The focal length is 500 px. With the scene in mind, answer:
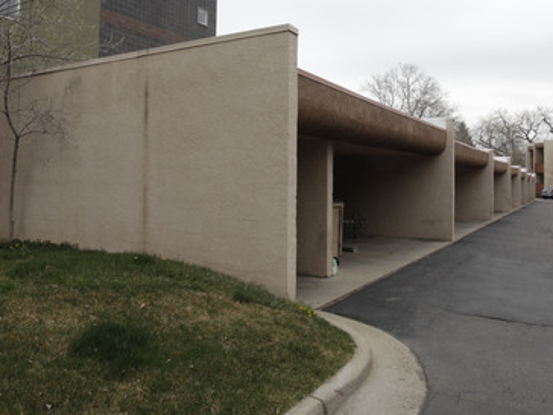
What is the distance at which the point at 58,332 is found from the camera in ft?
14.1

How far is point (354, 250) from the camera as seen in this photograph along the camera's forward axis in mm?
13103

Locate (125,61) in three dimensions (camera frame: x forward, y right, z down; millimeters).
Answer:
(8333, -2537, -2471)

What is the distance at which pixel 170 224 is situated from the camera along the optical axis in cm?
789

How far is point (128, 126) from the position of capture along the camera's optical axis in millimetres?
8323

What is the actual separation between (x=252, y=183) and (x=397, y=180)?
10250mm

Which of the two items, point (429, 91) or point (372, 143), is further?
point (429, 91)

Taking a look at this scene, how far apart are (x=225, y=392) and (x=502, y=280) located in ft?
24.0

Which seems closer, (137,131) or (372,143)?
(137,131)

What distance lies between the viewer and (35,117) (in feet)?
31.5

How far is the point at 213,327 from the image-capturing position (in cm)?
486

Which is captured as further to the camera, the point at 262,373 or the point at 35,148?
the point at 35,148

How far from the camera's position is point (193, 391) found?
12.1 ft

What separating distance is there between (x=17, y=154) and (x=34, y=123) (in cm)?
75

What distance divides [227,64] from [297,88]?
3.66 feet

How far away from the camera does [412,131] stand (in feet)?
39.2

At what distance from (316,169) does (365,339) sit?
4350mm

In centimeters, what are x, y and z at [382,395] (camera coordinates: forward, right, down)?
(443, 93, 164)

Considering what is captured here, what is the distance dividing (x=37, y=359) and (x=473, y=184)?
23788 millimetres

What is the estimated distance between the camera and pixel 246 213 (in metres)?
7.12

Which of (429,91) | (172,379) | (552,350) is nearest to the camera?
(172,379)

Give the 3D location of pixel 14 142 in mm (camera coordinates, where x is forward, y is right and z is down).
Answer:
(10319, -5328, -1357)

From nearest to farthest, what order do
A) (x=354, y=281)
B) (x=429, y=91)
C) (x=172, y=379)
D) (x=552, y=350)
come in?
1. (x=172, y=379)
2. (x=552, y=350)
3. (x=354, y=281)
4. (x=429, y=91)
